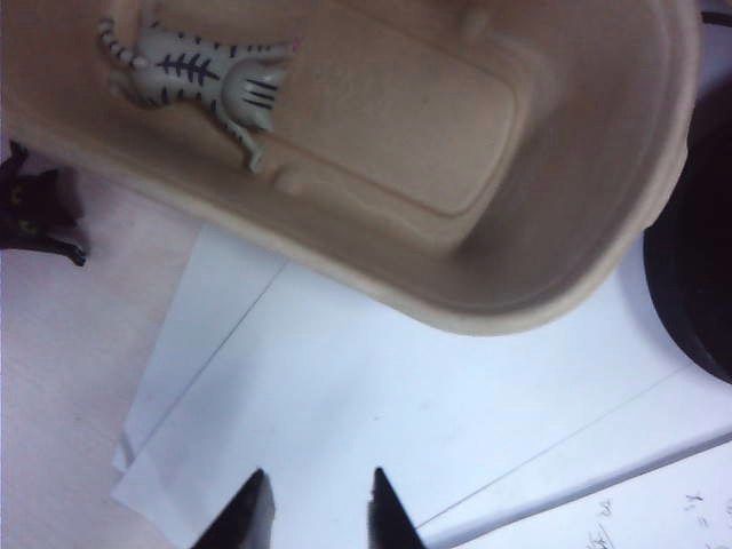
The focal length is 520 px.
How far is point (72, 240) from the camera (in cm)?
17.8
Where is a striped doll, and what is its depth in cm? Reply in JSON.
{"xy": [200, 69], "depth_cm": 16.0}
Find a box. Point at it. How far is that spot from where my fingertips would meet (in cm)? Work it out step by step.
Where the fingertips would meet: at (323, 475), depth ~ 9.6 cm
Box: at (548, 309), depth ~ 13.3 cm
Forward = object depth - fingertip depth = 13.3 - 9.6 = 3.7 cm
Right of the fingertips ~ 5.4 cm
Down from the fingertips ~ -2.8 cm
Total distance = sqrt(forward**2 + right**2 + down**2) = sqrt(3.7**2 + 5.4**2 + (-2.8)**2) = 7.1 cm
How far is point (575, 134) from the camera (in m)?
0.161
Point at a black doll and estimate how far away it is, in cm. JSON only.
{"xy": [28, 205], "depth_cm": 17.0}
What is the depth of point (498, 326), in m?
0.132
